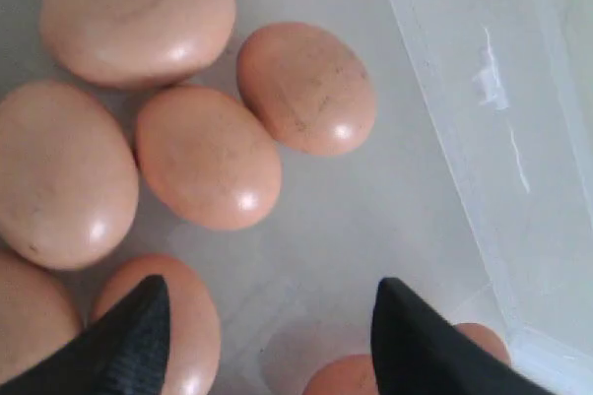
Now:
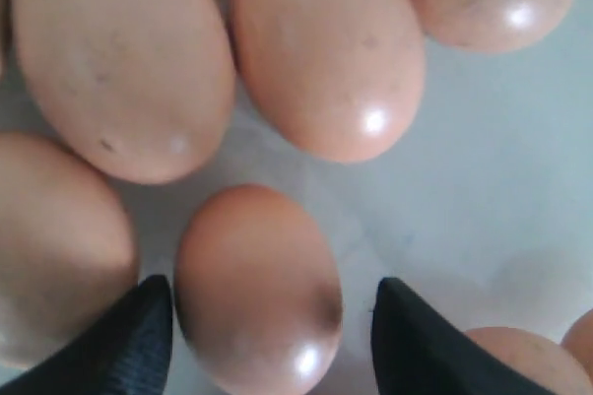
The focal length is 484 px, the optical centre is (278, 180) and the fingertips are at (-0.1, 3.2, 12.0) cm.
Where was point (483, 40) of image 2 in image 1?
[317, 149]
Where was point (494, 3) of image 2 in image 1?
[319, 128]
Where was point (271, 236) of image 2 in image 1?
[175, 291]
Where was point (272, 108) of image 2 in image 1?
[170, 202]
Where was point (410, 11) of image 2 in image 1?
[265, 132]
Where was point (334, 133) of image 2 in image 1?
[221, 211]
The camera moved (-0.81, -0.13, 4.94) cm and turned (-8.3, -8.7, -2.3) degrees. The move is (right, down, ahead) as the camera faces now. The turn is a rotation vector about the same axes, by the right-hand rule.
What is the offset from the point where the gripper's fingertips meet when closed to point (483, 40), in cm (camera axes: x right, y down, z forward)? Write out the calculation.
In image 1: (317, 149)
Lens distortion: small
With the camera's turn undone = (317, 149) rotated by (8.3, 8.7, 2.3) degrees = (397, 79)
Parallax in x = 397 - 483 = -86 px
Pixels from centre = 397 - 278 = 119 px
Depth = (focal length * move right - pixels from centre * move ahead) / parallax = (484 * (-0.81) - 119 * 4.94) / (-86) = (-392.04 - 587.86) / (-86) = -979.9 / (-86) = 11.4 cm
Right of the camera = (x - centre x) * depth / focal length = (483 - 278) * 11.4 / 484 = 4.8 cm
Down from the camera = (y - centre y) * depth / focal length = (40 - 180) * 11.4 / 484 = -3.3 cm
From the fingertips = (right, down, depth) - fingertips = (4.8, -3.3, 11.4) - (-0.1, 3.2, 12.0) = (4.9, -6.5, -0.6) cm
Is that point where the fingertips would close? no
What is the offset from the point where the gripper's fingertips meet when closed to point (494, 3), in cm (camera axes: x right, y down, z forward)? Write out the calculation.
In image 1: (319, 128)
Lens distortion: small
With the camera's turn undone = (319, 128) rotated by (8.3, 8.7, 2.3) degrees = (400, 56)
Parallax in x = 400 - 494 = -94 px
Pixels from centre = 400 - 278 = 122 px
Depth = (focal length * move right - pixels from centre * move ahead) / parallax = (484 * (-0.81) - 122 * 4.94) / (-94) = (-392.04 - 602.68) / (-94) = -994.72 / (-94) = 10.6 cm
Right of the camera = (x - centre x) * depth / focal length = (494 - 278) * 10.6 / 484 = 4.7 cm
Down from the camera = (y - centre y) * depth / focal length = (3 - 180) * 10.6 / 484 = -3.9 cm
From the fingertips = (right, down, depth) - fingertips = (4.7, -3.9, 10.6) - (-0.1, 3.2, 12.0) = (4.8, -7.1, -1.4) cm
Is that point where the fingertips would close? no
